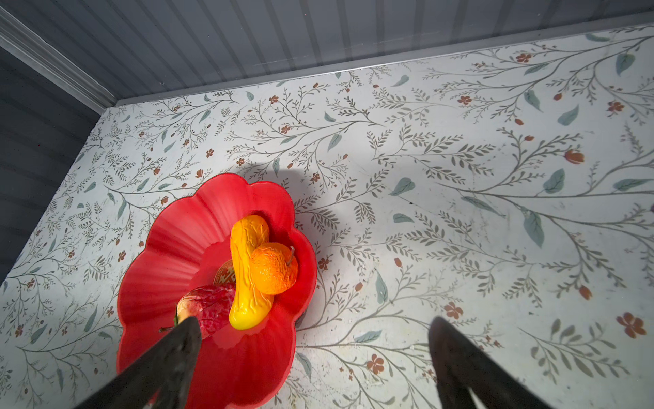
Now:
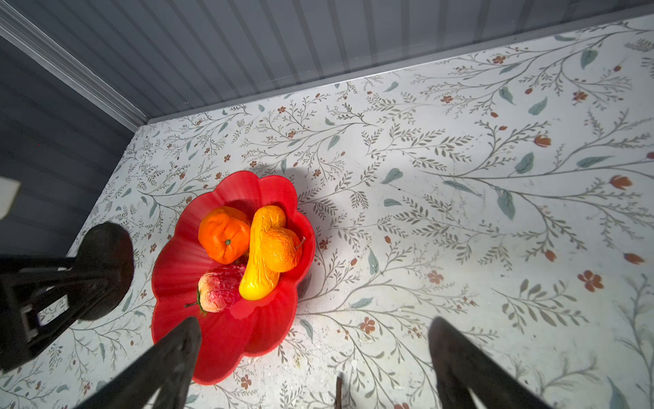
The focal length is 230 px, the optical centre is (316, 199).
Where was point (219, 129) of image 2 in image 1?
[201, 117]
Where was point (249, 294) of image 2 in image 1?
[237, 322]
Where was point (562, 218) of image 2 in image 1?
[598, 249]
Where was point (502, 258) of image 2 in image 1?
[530, 293]
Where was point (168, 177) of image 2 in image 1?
[139, 171]
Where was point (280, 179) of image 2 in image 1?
[272, 186]
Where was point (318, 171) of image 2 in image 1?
[316, 175]
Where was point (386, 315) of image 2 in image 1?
[396, 352]
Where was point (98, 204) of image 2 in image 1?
[56, 199]
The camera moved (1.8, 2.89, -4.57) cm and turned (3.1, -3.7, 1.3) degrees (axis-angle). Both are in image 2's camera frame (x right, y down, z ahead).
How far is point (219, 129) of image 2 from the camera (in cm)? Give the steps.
Same point in image 1: (201, 117)
Lens distortion: small
With the camera's turn undone = (201, 117) rotated by (-3.1, 3.7, -1.3) degrees = (219, 135)
Shift in y = 135 - 129 = 6 px, too small to triangulate
Estimated depth: about 52.2 cm
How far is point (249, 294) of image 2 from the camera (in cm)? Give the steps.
Same point in image 1: (237, 322)
Lens distortion: small, but non-square pixels can throw off triangulation
Estimated depth: about 28.5 cm
